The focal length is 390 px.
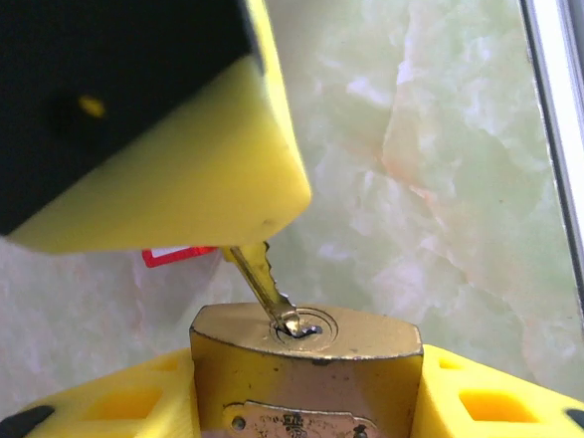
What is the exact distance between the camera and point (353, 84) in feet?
0.654

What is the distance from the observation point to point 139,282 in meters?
0.275

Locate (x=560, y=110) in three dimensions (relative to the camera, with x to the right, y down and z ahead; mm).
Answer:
(118, -47, 167)

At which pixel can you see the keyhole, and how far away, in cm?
[304,329], 7.7 cm

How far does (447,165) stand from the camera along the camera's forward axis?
188 millimetres

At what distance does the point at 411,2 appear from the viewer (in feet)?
0.602

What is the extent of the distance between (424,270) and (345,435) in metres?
0.139

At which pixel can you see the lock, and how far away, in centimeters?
(306, 369), 7.0 centimeters

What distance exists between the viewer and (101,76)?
0.034 metres

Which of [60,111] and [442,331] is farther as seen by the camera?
[442,331]

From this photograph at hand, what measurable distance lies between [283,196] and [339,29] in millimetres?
170

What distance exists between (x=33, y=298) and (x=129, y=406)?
0.313 metres

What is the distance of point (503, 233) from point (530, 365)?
67 millimetres

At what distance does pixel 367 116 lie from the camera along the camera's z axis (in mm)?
199

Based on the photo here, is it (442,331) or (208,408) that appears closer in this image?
(208,408)

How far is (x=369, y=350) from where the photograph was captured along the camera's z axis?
0.072 meters

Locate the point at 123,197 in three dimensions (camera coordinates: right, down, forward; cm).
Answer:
(-1.8, -0.2, 4.3)

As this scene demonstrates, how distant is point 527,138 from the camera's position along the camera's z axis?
173 millimetres
